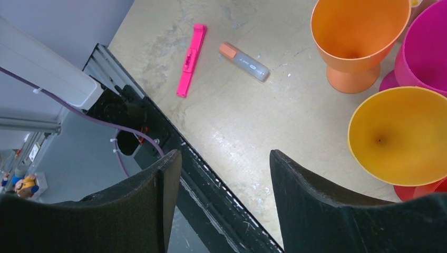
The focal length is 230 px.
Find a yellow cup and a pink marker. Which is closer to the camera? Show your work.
Yellow cup: pixel (400, 134), depth ~ 24.0 cm
Pink marker: pixel (192, 58), depth ~ 49.2 cm
Compare the depths: 24.0 < 49.2
Answer: yellow cup
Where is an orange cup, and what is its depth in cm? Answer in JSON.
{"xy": [358, 36], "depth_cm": 28.1}
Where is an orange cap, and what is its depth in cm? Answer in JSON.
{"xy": [228, 50], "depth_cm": 44.5}
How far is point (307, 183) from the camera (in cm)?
8.8
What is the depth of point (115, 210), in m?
0.061
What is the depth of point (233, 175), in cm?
43.7
